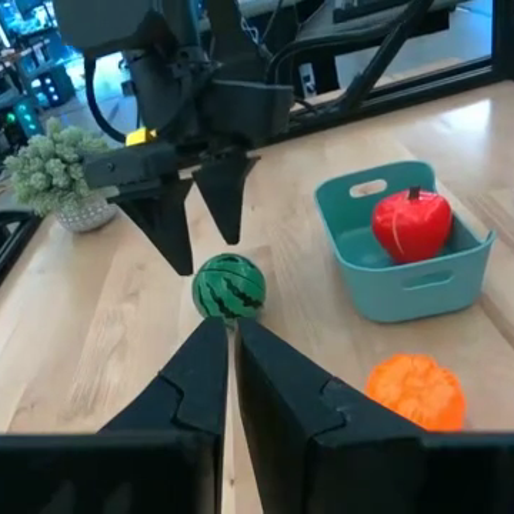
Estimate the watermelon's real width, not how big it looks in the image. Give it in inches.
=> 2 inches
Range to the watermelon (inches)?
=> 14 inches
